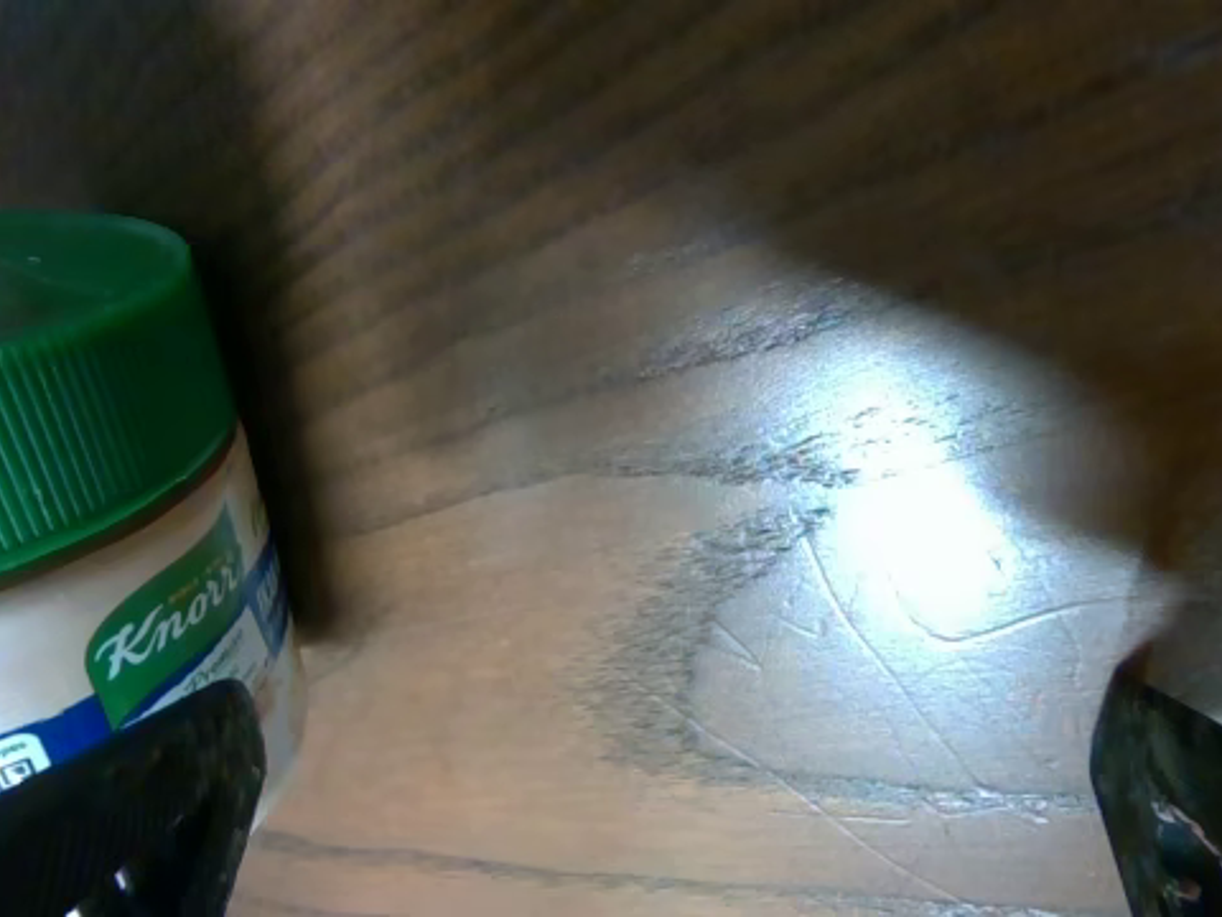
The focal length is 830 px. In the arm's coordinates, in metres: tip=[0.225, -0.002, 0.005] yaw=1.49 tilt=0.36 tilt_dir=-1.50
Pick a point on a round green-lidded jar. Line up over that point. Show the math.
Round green-lidded jar: at (72, 594)
Spot straight below the gripper: (721, 642)
Error right in the picture ≈ -0.058 m
Error up in the picture ≈ 0.022 m
Picture right, in the arm's axes = (cos(yaw), sin(yaw)) = (cos(1.49), sin(1.49)) = (0.081, 0.997)
Picture up, in the arm's axes = (-sin(yaw), cos(yaw)) = (-0.997, 0.081)
Move = error right × picture right + error up × picture up = -0.058 × (0.081, 0.997) + 0.022 × (-0.997, 0.081) = (-0.027, -0.056) m
New position = tip + move = (0.225, -0.002) + (-0.027, -0.056) = (0.198, -0.058) m
Length of the move = √((-0.027)² + (-0.056)²) = 0.062 m
Lined up to begin with (within 0.02 m)? 0.062 ≥ 0.02, so no
